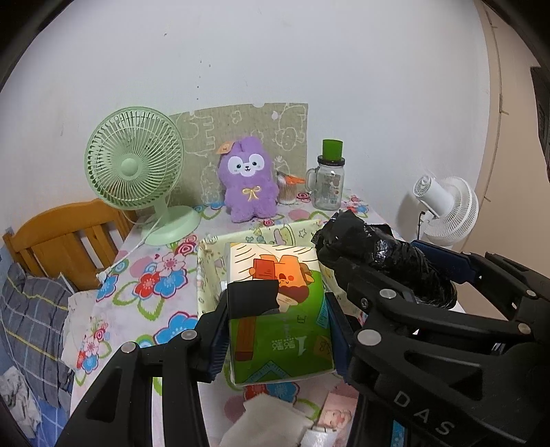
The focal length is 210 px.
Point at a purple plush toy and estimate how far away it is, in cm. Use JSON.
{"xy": [245, 163], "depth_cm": 49.0}
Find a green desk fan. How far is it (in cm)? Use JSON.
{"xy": [134, 152], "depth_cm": 29.0}
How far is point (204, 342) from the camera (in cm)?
7.3
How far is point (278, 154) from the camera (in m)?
0.579
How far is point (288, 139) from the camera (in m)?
0.559
